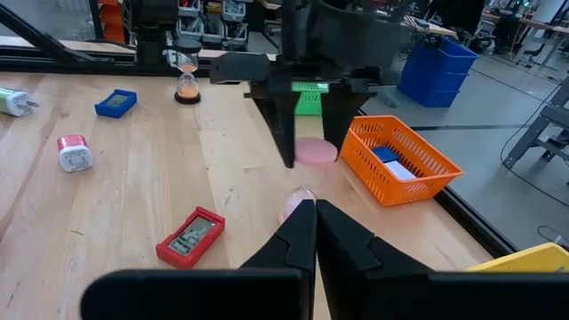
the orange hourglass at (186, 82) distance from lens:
0.50 metres.
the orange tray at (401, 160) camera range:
0.46 metres.
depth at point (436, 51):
2.47 metres.
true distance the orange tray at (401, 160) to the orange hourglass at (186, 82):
0.38 metres.
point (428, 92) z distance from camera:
2.64 metres.
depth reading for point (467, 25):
3.99 metres.
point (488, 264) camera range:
0.26 metres.
